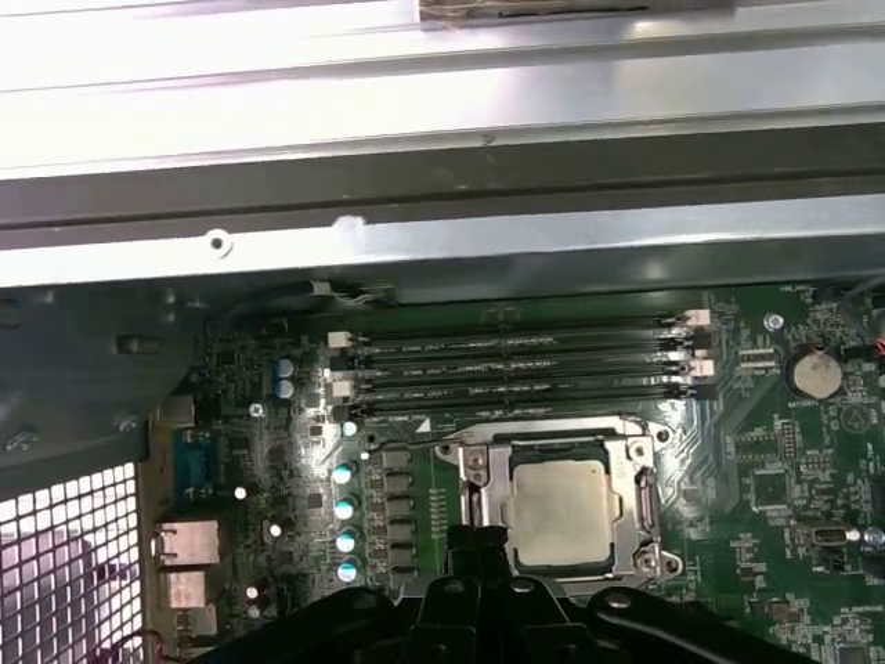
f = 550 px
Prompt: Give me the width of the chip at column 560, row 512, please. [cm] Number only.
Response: 4.4

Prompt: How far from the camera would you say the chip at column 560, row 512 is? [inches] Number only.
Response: 9.0

